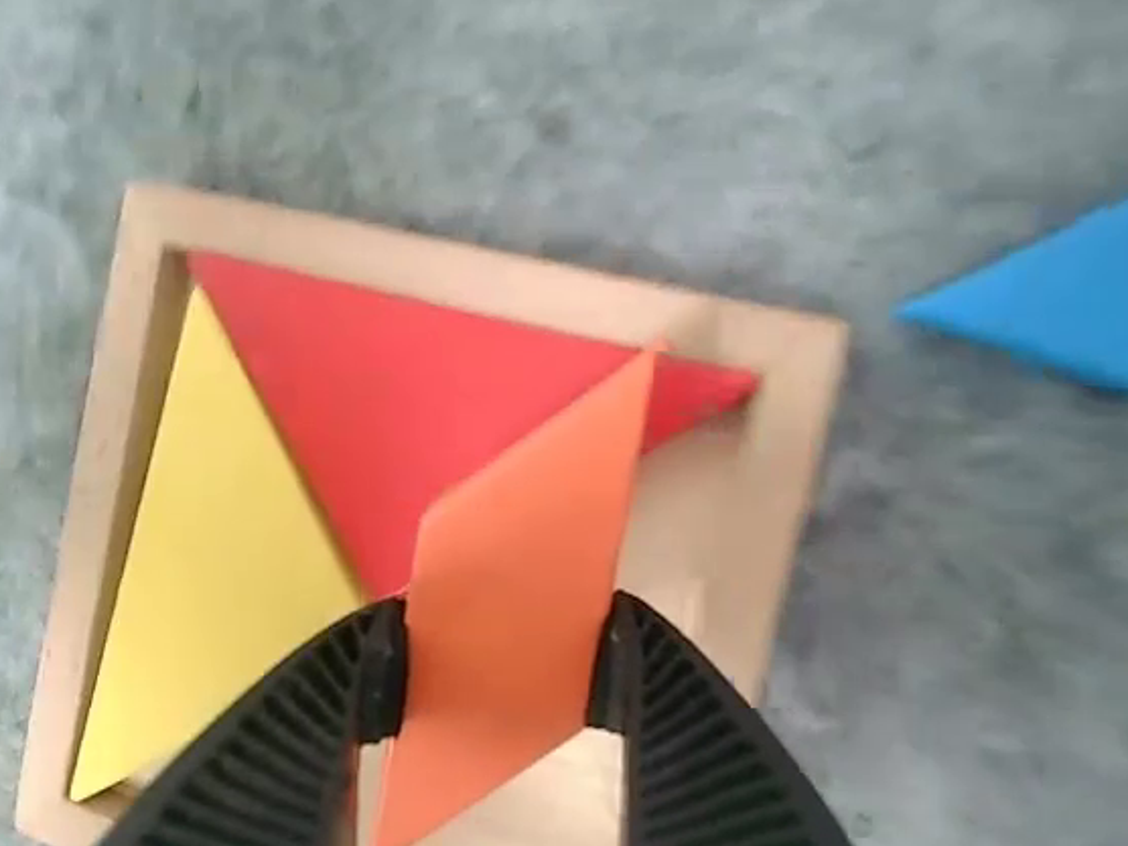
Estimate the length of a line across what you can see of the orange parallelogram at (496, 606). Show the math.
Real size ≈ 2.5 cm
Opposite edges: (406, 588), (601, 627)
Apparent size = √((601 - 406)² + (627 - 588)²) = 199 px
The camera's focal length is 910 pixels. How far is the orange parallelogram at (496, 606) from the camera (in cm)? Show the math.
Depth = focal length · real size / apparent size = 910 · 2.5 / 199 = 11.4 cm
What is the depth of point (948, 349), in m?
0.134
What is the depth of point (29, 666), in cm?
18.0
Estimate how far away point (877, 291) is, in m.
0.136
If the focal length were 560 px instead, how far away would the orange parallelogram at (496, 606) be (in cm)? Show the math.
Depth = focal length · real size / apparent size = 560 · 2.5 / 199 = 7.0 cm
